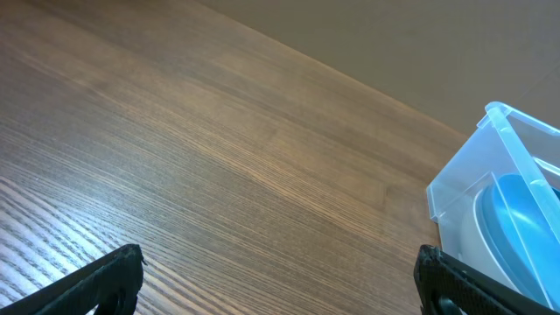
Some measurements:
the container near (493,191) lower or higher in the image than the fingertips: Higher.
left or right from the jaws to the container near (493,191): Right.
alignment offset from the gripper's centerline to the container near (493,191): 20.7 centimetres right / 7.7 centimetres down.
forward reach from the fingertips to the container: 16.1 centimetres.
